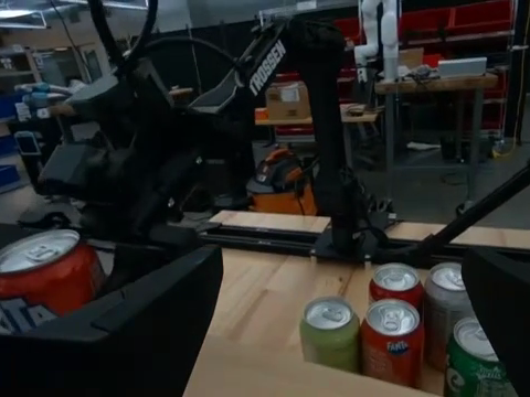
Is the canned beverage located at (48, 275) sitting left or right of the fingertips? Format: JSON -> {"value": "left"}
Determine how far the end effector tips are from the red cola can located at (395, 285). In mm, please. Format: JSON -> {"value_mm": 324}
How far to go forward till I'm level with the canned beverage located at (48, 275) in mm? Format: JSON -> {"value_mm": 111}
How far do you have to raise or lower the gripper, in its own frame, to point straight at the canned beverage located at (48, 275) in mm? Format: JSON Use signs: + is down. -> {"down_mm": 73}
